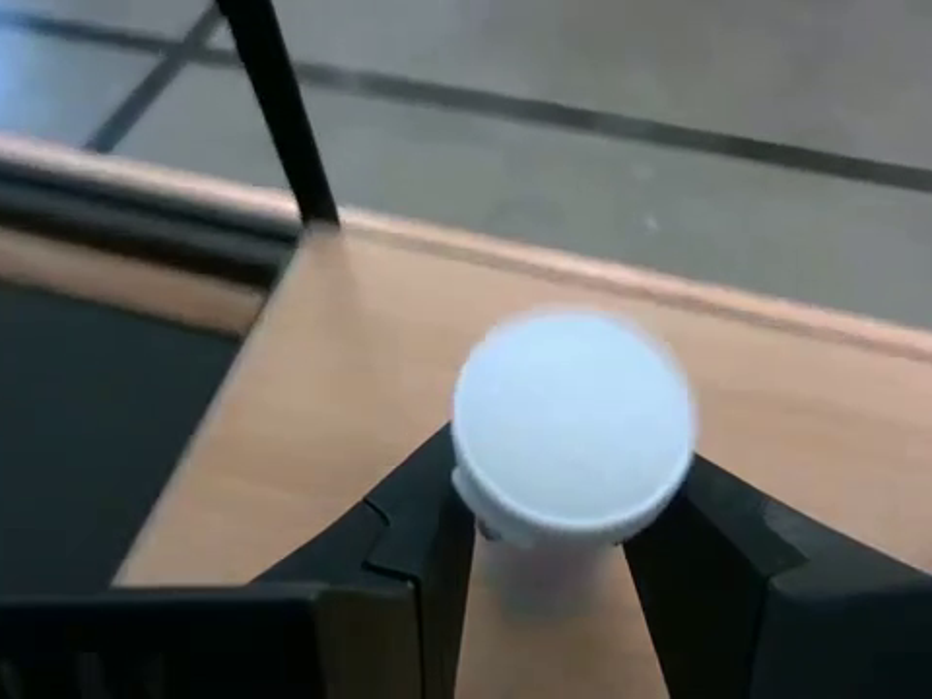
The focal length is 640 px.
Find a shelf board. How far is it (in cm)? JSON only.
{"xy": [327, 389], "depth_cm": 14.1}
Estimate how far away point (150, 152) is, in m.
1.410
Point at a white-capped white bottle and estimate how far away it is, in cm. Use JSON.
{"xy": [573, 422], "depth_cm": 7.5}
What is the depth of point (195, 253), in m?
0.204
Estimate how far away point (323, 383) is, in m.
0.141
